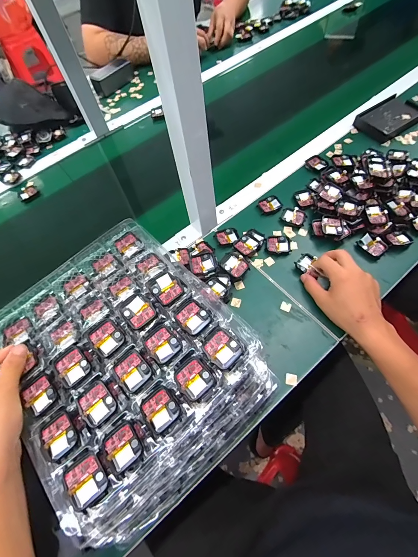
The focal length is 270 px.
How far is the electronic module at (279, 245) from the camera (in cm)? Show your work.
Edge pixels: (265, 245), (290, 245)
Actual span: about 4.6 cm
Span in pixels = 290 - 265 = 25 px
Depth = focal length * actual span / span in pixels = 270 * 4.6 / 25 = 49.7 cm
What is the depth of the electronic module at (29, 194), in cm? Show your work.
Edge pixels: (20, 200), (39, 190)
Actual span: about 5.1 cm
Span in pixels = sqrt((39 - 20)^2 + (200 - 190)^2) = 21 px
Depth = focal length * actual span / span in pixels = 270 * 5.1 / 21 = 65.6 cm
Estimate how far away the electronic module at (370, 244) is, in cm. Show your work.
Edge pixels: (362, 236), (382, 255)
Actual span: about 4.9 cm
Span in pixels = sqrt((382 - 362)^2 + (255 - 236)^2) = 28 px
Depth = focal length * actual span / span in pixels = 270 * 4.9 / 28 = 47.2 cm
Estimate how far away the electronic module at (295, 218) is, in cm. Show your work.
Edge pixels: (280, 217), (306, 217)
Actual span: about 5.0 cm
Span in pixels = 306 - 280 = 26 px
Depth = focal length * actual span / span in pixels = 270 * 5.0 / 26 = 51.9 cm
